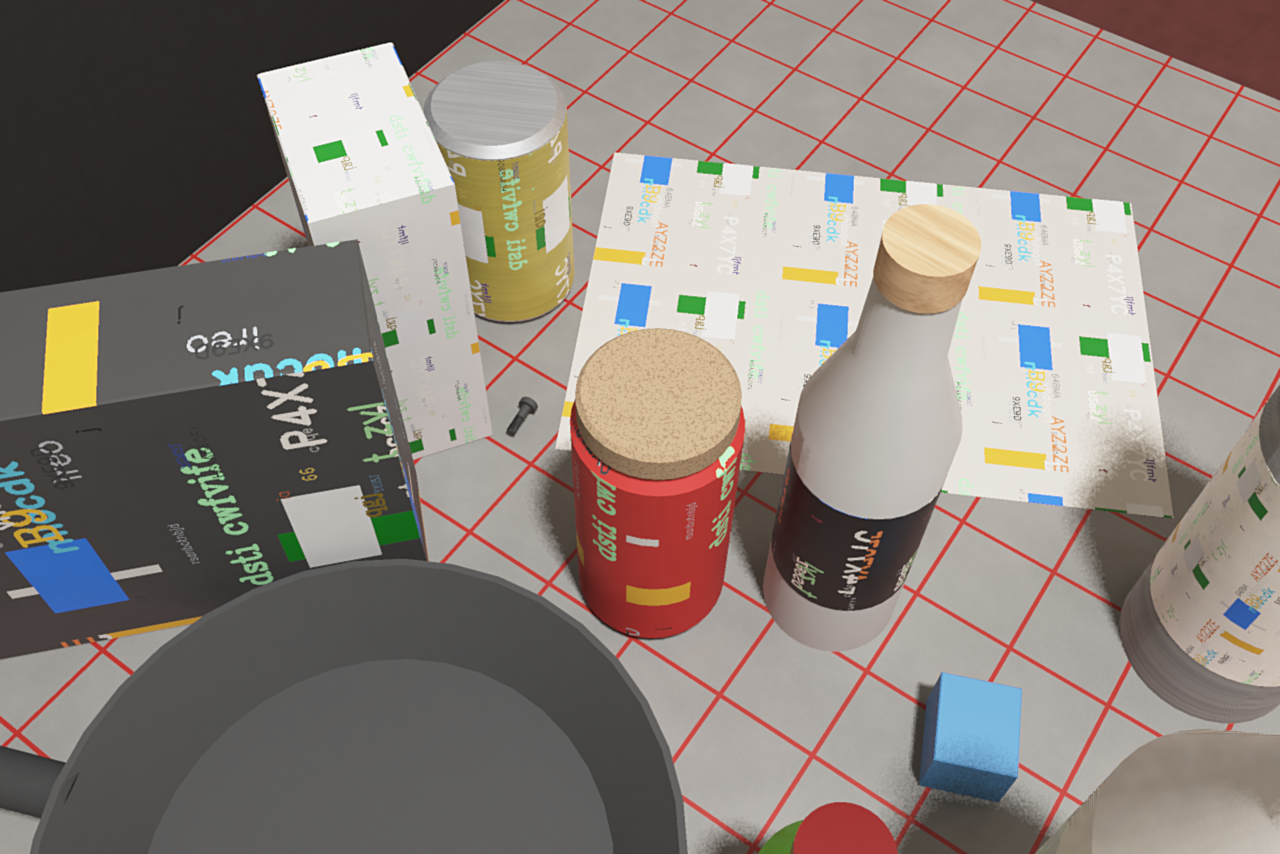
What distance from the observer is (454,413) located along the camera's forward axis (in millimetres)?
590

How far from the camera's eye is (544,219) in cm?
60.1

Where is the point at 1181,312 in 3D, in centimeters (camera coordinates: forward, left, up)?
(66.7, -28.9, 6.1)

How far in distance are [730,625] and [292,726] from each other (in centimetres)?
19.3

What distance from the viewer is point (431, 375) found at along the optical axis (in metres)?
0.562

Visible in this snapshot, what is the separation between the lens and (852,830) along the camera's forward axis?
364 mm

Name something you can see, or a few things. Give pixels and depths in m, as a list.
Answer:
- jar (655,478): 0.446 m

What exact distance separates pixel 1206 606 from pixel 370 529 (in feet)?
1.105

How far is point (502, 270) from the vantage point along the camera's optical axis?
61.9 cm

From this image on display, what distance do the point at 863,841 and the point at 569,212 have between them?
0.361 m

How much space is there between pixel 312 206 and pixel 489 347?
0.623 ft

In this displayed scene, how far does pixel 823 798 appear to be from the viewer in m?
0.515

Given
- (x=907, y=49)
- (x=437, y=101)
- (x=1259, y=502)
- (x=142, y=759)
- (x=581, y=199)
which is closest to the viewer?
(x=1259, y=502)

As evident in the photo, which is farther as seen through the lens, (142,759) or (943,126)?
(943,126)

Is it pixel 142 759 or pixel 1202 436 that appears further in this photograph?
pixel 1202 436

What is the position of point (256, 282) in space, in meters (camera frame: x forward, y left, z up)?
(0.455, 0.140, 0.053)

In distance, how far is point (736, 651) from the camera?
0.552 metres

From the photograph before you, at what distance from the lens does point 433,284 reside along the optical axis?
516 mm
